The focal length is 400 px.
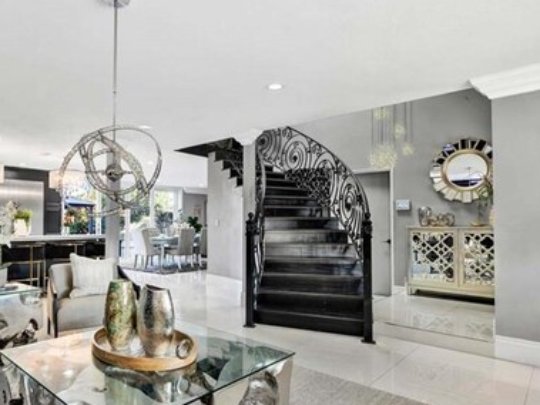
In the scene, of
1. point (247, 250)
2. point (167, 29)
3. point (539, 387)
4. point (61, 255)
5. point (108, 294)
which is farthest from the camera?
point (61, 255)

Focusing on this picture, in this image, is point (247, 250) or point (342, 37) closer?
point (342, 37)

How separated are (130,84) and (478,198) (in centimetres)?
522

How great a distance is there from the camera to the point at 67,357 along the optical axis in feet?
6.53

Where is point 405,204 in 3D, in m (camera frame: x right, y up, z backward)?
(2.10, -0.05, -6.84)

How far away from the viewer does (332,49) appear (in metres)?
3.09

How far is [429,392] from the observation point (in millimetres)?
3070

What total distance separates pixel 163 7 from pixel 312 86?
1.86 metres

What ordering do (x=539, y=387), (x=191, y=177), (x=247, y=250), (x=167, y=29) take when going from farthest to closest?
1. (x=191, y=177)
2. (x=247, y=250)
3. (x=539, y=387)
4. (x=167, y=29)

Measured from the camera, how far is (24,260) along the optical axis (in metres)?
5.93

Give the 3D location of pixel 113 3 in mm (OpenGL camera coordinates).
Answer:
(-924, 1162, -2231)

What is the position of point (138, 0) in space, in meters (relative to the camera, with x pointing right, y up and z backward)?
(-0.77, 1.17, -2.24)

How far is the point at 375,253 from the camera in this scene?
717 centimetres

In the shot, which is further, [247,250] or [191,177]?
[191,177]

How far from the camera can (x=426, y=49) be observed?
3.20m

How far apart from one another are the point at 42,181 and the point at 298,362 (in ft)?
23.9

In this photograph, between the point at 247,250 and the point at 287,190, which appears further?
the point at 287,190

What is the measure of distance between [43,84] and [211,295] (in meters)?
4.24

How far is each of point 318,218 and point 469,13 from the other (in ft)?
12.7

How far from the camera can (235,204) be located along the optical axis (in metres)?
7.69

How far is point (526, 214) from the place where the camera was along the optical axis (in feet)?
12.7

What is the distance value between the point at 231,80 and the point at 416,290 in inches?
186

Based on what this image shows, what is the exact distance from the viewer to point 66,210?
9532mm
